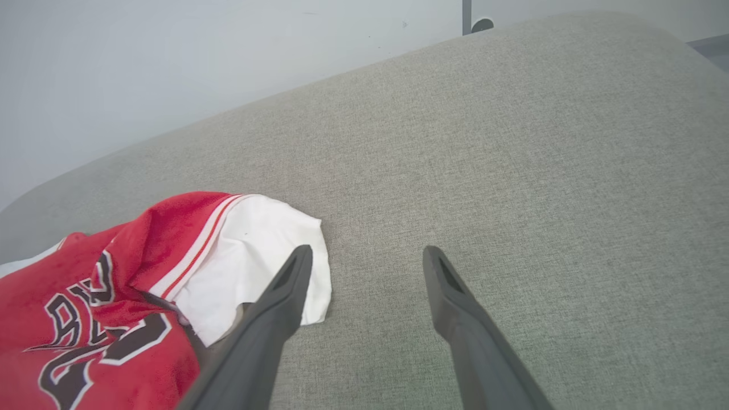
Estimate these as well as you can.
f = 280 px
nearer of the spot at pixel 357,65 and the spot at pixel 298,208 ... spot at pixel 298,208
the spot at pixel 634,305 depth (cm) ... 15.3
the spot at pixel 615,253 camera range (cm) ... 16.8
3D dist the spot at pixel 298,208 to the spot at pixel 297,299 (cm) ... 15.9
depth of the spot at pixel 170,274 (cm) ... 20.3
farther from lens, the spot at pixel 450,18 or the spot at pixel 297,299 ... spot at pixel 450,18
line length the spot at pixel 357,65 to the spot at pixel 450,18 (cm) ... 18.0
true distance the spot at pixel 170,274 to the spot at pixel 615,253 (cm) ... 29.7
